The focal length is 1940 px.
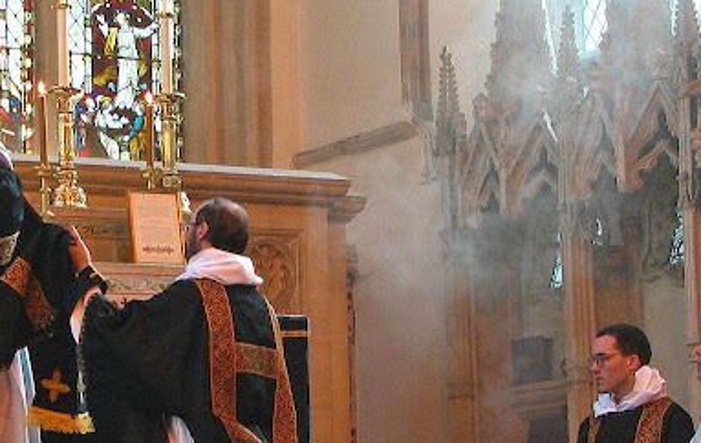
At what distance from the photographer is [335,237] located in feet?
29.9

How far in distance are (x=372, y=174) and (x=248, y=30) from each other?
1.86m

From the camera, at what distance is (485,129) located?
446 inches

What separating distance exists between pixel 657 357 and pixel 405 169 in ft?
8.51

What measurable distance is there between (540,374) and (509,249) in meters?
0.81

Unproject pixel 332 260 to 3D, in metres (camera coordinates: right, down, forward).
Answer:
(-0.09, 0.18, 9.06)

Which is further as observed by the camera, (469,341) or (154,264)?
(469,341)

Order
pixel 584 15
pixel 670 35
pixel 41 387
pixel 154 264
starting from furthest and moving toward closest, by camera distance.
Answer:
1. pixel 584 15
2. pixel 670 35
3. pixel 154 264
4. pixel 41 387

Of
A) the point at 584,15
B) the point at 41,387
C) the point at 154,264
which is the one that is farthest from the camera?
the point at 584,15

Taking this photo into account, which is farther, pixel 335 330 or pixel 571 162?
pixel 571 162

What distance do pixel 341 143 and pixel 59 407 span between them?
741 cm

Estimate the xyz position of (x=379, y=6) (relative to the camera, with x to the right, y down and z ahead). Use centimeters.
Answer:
(20, -149, 1343)

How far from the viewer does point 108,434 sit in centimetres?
677

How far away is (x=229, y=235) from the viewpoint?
637 cm

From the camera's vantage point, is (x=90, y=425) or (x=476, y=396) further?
(x=476, y=396)

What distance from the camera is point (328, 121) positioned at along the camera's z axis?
1382 cm

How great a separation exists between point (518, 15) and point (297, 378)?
4832mm

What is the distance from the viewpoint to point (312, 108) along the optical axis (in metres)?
14.1

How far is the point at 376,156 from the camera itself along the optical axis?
514 inches

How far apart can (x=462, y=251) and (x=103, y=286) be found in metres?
5.58

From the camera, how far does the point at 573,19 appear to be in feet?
37.0

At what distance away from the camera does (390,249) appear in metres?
12.4

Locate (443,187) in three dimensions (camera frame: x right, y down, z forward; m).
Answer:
(0.57, -0.21, 11.74)
